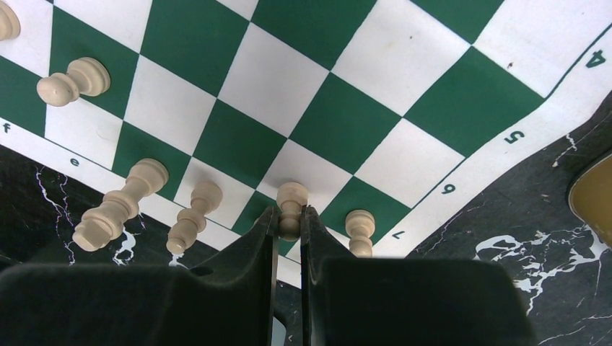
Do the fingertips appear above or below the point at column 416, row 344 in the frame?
The fingertips appear above the point at column 416, row 344 in the frame.
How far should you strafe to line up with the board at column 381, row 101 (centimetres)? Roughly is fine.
4 cm right, roughly.
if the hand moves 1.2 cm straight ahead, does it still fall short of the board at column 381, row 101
yes
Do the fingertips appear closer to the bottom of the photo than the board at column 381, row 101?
Yes.
